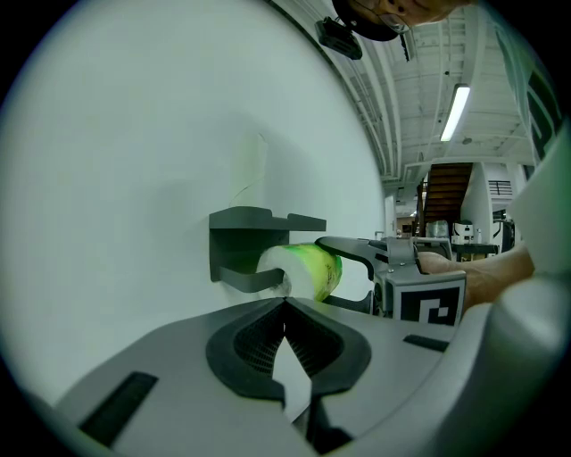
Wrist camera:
Distance from camera to the surface at 172,279: does it exceed 0.08 meters? Return a boolean. Answer: true
Give me the range from the camera to the surface at 335,153. A rough figure will do. Answer: It's about 0.49 meters away.
Kindly provide the distance between the surface at 353,278 and the surface at 271,158. A rough figure will do. Answer: The distance is about 0.74 meters.
the depth at the surface at 183,128? A rough figure will do. Answer: The camera is 0.13 meters from the surface at 183,128.
Of the surface at 353,278 and the surface at 384,138, which has the smaller depth? Answer: Should be the surface at 353,278.
